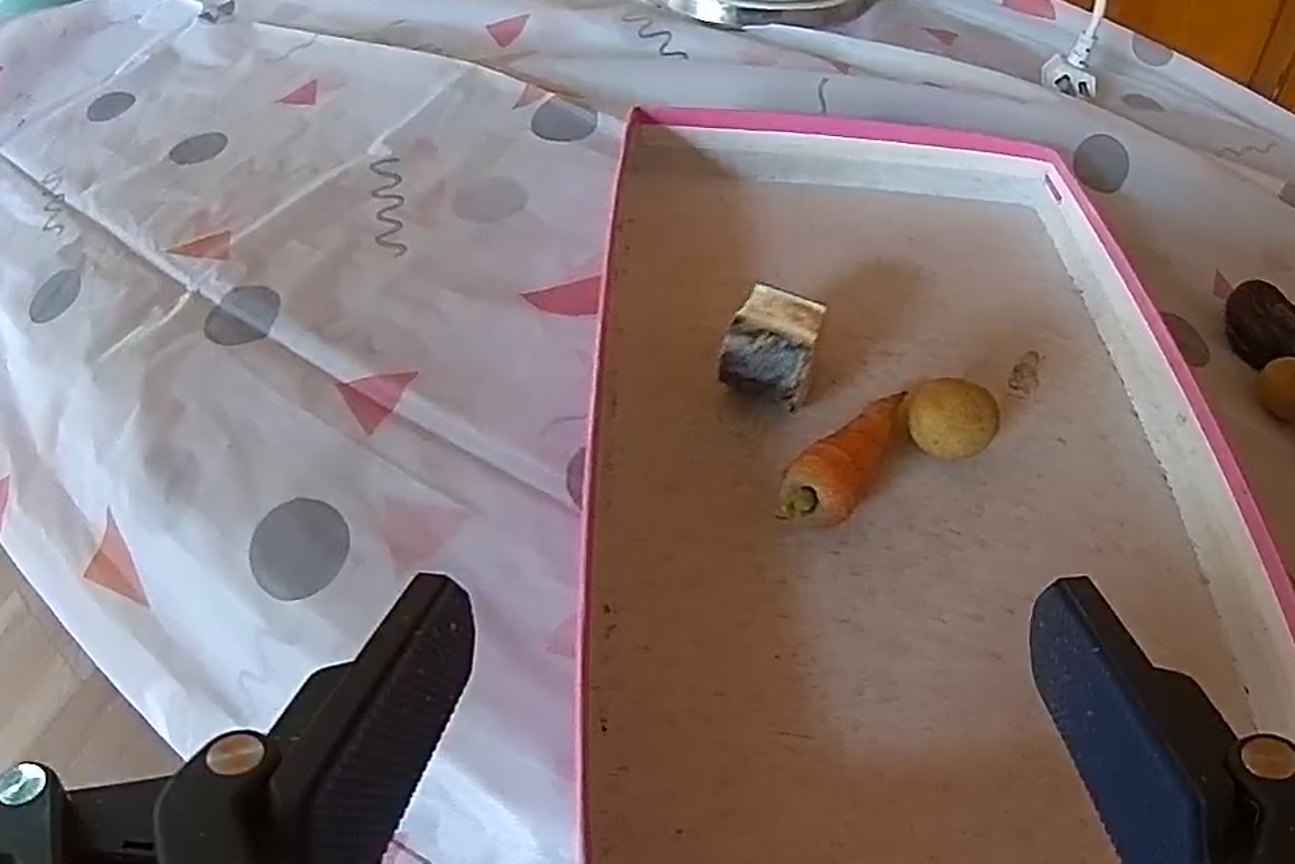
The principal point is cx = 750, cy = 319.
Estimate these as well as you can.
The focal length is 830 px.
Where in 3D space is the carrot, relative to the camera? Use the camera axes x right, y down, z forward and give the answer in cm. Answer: (2.5, 2.8, 21.8)
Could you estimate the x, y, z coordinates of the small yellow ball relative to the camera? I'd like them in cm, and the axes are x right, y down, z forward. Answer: (5.9, 1.8, 23.4)
